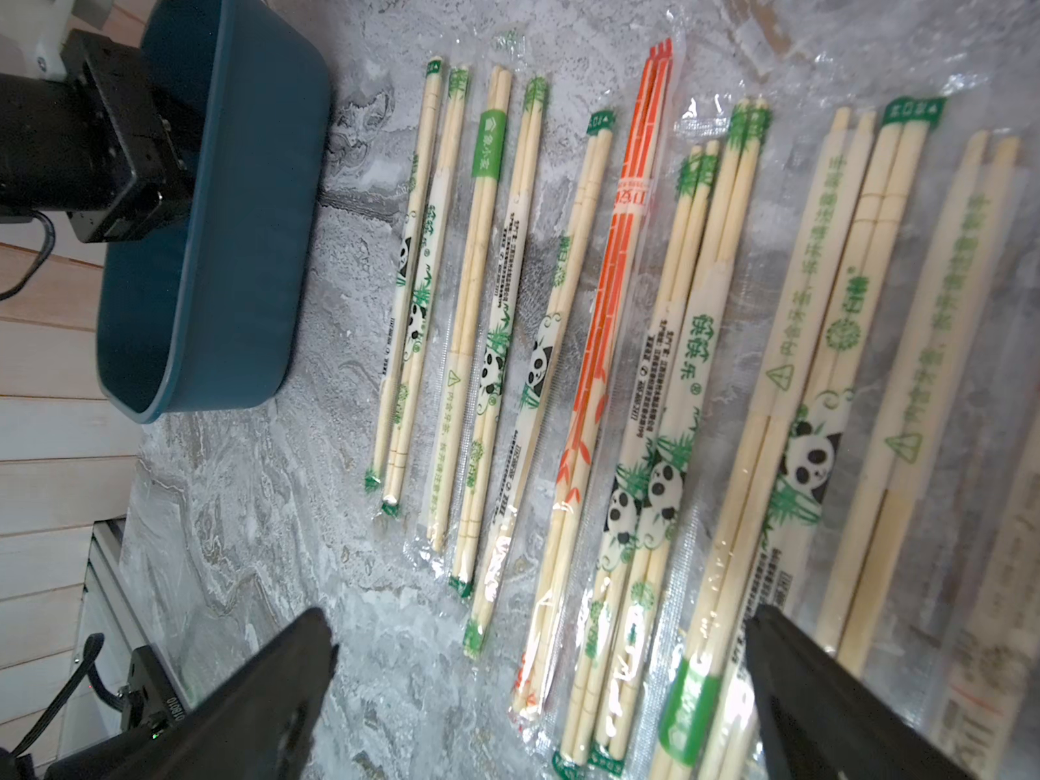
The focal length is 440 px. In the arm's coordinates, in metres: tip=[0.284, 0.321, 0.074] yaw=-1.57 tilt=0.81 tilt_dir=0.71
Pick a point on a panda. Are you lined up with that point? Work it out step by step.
Panda: at (808, 461)
Going straight down, the gripper lands at: (648, 573)
Gap right in the picture ≈ 0.047 m
Gap up in the picture ≈ 0.034 m
Picture right, in the arm's axes = (cos(yaw), sin(yaw)) = (cos(-1.57), sin(-1.57)) = (0.001, -1.000)
Picture up, in the arm's axes = (-sin(yaw), cos(yaw)) = (1.000, 0.001)
Move = gap right × picture right + gap up × picture up = 0.047 × (0.001, -1.000) + 0.034 × (1.000, 0.001) = (0.034, -0.047) m
New position = tip + move = (0.284, 0.321) + (0.034, -0.047) = (0.318, 0.274) m
Distance to move = √(0.034² + (-0.047)²) = 0.058 m
Lined up (within 0.02 m)? 0.058 ≥ 0.02, so no
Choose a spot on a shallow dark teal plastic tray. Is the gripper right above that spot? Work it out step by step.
Shallow dark teal plastic tray: at (201, 285)
Going straight down, the gripper lands at: (648, 573)
Gap right in the picture ≈ -0.213 m
Gap up in the picture ≈ 0.111 m
Picture right, in the arm's axes = (cos(yaw), sin(yaw)) = (cos(-1.57), sin(-1.57)) = (0.001, -1.000)
Picture up, in the arm's axes = (-sin(yaw), cos(yaw)) = (1.000, 0.001)
Move = gap right × picture right + gap up × picture up = -0.213 × (0.001, -1.000) + 0.111 × (1.000, 0.001) = (0.111, 0.213) m
New position = tip + move = (0.284, 0.321) + (0.111, 0.213) = (0.395, 0.534) m
Distance to move = √(0.111² + 0.213²) = 0.240 m
Lined up (within 0.02 m)? 0.240 ≥ 0.02, so no
